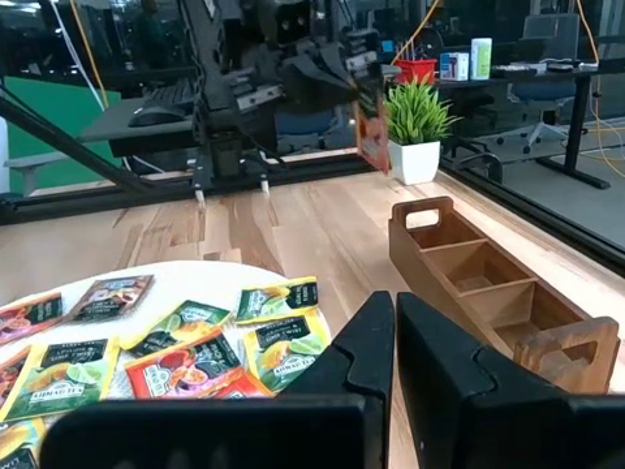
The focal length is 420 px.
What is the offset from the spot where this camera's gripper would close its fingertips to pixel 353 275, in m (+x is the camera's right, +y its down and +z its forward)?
(0.022, 0.024, 0.336)

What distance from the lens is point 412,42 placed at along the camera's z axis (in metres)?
2.637

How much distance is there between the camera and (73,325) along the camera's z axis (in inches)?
16.07

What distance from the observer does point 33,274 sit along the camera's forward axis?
52.8 centimetres

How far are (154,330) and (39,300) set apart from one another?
0.514 feet

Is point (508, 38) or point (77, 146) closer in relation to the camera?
point (77, 146)

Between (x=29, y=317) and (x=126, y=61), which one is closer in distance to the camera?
(x=29, y=317)

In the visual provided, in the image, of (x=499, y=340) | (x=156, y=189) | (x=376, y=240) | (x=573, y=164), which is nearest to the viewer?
(x=499, y=340)

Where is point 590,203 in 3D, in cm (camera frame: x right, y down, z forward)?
(181.8, -20.1, 256.5)

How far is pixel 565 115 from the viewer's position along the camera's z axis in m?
4.038

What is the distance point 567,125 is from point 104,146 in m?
4.346

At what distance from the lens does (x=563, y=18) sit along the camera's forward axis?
2.714 m

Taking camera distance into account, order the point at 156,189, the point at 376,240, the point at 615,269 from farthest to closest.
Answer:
the point at 156,189
the point at 376,240
the point at 615,269

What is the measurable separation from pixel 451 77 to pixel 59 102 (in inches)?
112.37

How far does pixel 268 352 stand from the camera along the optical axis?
34.0 centimetres

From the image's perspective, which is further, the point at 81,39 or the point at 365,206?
the point at 81,39

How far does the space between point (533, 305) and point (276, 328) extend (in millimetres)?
213

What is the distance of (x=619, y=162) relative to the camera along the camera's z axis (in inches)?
126.09

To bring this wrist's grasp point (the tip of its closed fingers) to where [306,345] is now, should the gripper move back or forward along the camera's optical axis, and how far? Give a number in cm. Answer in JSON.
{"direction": "forward", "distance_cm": 23.5}

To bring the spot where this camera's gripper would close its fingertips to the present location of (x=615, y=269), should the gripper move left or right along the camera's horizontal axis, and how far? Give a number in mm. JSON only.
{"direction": "right", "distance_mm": 284}

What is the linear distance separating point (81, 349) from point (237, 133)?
0.434 m

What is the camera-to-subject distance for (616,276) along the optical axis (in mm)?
384

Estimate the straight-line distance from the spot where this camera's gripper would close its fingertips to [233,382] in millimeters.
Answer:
239

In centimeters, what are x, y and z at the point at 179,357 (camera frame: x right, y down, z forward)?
(-10.5, 9.8, 34.7)

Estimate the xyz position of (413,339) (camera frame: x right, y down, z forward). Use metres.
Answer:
(0.020, 0.020, 0.080)

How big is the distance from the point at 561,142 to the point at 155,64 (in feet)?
11.967

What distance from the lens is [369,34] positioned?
45.5cm
